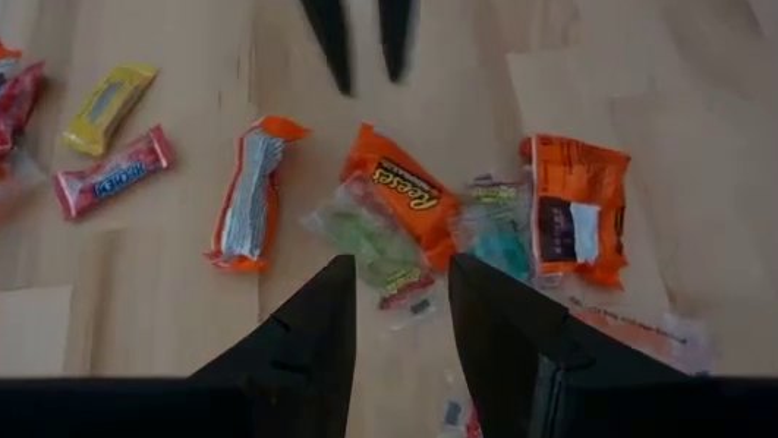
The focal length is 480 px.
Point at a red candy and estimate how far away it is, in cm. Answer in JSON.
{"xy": [84, 188], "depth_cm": 23.9}
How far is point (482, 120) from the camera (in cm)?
24.7
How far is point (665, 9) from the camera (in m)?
0.264
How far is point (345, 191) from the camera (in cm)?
22.9
